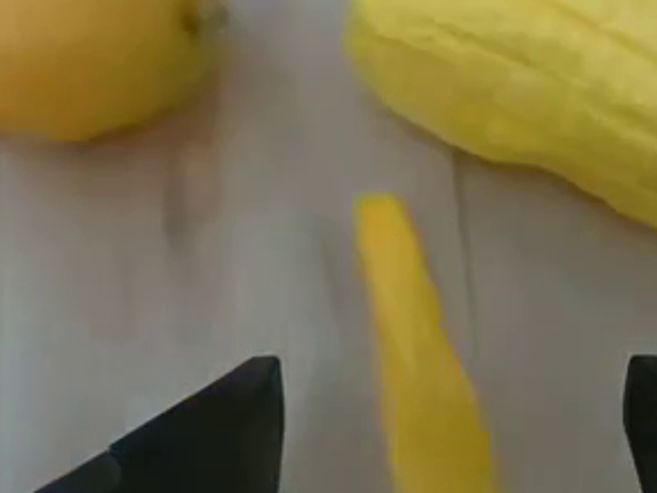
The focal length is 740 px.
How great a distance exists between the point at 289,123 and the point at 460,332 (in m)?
0.05

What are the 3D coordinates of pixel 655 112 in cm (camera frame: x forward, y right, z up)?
(10.6, 4.9, 2.0)

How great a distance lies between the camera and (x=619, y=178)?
115 mm

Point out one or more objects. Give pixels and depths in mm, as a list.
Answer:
- thin yellow pepper (428,389): 120 mm

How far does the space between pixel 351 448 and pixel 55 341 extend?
0.187 feet

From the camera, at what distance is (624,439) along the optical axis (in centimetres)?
12.8

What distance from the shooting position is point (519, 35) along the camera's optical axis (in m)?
0.11

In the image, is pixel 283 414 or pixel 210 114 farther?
pixel 210 114

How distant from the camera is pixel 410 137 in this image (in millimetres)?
142

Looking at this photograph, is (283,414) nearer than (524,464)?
Yes

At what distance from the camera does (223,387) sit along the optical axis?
96 millimetres

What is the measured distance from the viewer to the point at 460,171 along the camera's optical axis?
14.0 centimetres

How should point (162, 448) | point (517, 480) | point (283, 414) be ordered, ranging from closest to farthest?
point (162, 448)
point (283, 414)
point (517, 480)

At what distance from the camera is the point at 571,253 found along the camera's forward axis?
0.14m

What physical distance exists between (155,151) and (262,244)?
0.091 ft

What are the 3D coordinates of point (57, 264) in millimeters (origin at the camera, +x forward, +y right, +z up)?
(140, -50, -3)

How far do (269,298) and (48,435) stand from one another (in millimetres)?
45

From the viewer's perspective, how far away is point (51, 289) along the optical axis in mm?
139
